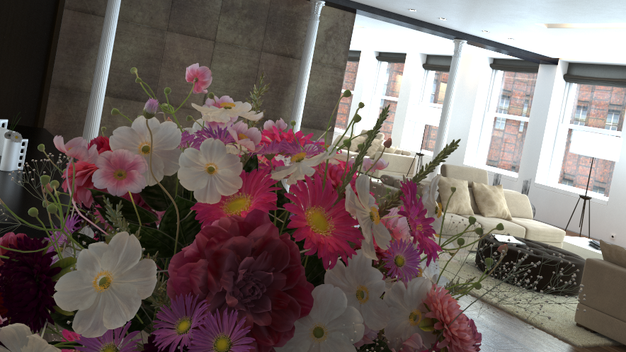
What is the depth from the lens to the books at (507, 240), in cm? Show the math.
Edges: (494, 237), (524, 242)
Real size parallel to the image plane ~ 32.5 cm
Apparent size = sqrt((524 - 494)**2 + (242 - 237)**2) = 30 px
Focal length ~ 630 px
Distance from the camera = focal length * real size / apparent size = 630 * 32.5 / 30 = 682.5 cm
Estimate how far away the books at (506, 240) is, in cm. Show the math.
Edges: (492, 234), (523, 244)
Real size parallel to the image plane ~ 35.2 cm
Apparent size = sqrt((523 - 492)**2 + (244 - 234)**2) = 33 px
Distance from the camera = focal length * real size / apparent size = 630 * 35.2 / 33 = 672.0 cm
